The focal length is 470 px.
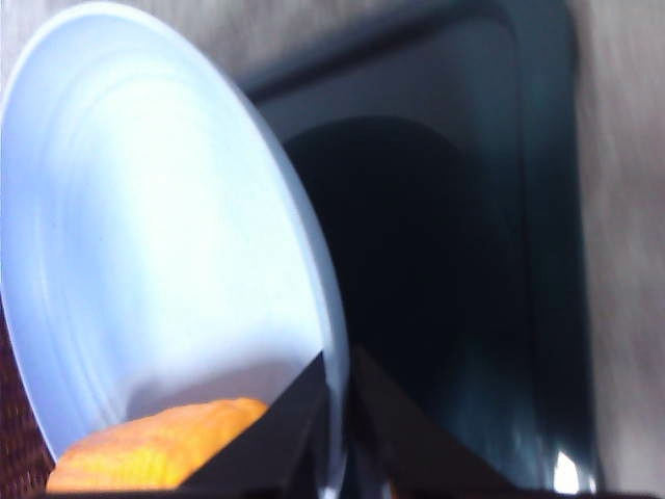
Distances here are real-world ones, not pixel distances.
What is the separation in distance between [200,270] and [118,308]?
6.4cm

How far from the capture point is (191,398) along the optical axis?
171 mm

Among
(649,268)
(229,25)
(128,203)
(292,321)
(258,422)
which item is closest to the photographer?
(258,422)

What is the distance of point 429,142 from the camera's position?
0.460 feet

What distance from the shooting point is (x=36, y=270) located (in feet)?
0.708

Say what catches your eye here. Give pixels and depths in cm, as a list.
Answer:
- plate (157, 230): 17.5 cm
- black tray (488, 208): 12.9 cm
- corn (157, 448): 11.2 cm

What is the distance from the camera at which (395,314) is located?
14.8 cm

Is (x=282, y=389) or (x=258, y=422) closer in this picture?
(x=258, y=422)

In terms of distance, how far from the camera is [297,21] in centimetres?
18.0

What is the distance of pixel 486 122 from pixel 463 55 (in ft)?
0.069

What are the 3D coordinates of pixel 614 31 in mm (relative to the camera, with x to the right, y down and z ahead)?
(66, -52, 112)

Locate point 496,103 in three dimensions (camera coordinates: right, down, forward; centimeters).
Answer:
(4.2, -3.9, 12.7)

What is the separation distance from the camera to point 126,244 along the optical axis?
19.3 cm

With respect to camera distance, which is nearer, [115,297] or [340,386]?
[340,386]

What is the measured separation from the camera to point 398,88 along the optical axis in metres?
0.147

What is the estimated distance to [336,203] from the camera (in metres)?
0.164

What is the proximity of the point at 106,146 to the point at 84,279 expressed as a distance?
0.070 meters

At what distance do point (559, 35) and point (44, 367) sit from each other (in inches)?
9.51
